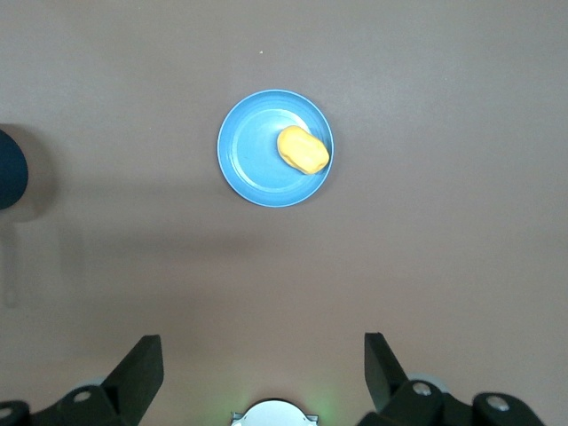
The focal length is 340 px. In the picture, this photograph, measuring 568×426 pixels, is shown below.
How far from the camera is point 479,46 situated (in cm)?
56.3

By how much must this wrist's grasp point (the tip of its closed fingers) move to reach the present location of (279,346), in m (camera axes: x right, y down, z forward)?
(-0.004, 0.206, 0.526)

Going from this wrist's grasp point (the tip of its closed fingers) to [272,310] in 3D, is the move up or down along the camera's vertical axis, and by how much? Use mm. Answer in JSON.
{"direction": "down", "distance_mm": 128}

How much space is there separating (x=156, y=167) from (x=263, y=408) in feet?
1.678

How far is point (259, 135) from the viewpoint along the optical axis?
59.6cm

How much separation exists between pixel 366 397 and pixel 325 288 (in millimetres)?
261

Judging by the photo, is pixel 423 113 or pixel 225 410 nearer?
pixel 423 113

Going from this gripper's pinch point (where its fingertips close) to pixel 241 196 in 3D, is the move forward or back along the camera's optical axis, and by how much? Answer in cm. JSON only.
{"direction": "forward", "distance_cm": 43.9}

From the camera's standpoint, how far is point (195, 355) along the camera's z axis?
0.696 metres

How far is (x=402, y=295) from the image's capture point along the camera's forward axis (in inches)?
26.19

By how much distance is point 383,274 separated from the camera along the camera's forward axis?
656 mm

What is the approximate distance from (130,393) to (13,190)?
642 millimetres

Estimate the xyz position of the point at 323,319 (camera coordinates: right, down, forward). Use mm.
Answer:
(73, 208, 676)

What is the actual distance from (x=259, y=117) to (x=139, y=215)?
284mm

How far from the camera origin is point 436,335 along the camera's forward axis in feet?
2.246

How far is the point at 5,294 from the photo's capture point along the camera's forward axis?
0.668m

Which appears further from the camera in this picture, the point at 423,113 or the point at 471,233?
the point at 471,233

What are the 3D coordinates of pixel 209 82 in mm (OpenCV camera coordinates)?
(-130, -223, 581)

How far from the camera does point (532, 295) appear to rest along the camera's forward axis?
2.179 ft

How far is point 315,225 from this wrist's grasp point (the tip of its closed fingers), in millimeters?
479

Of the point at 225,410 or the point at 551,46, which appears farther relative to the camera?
the point at 225,410

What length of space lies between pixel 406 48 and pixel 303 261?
1.344 feet

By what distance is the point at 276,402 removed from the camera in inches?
27.24

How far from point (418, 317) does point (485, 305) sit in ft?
0.433

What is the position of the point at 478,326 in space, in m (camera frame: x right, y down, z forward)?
(0.385, 0.223, 0.680)
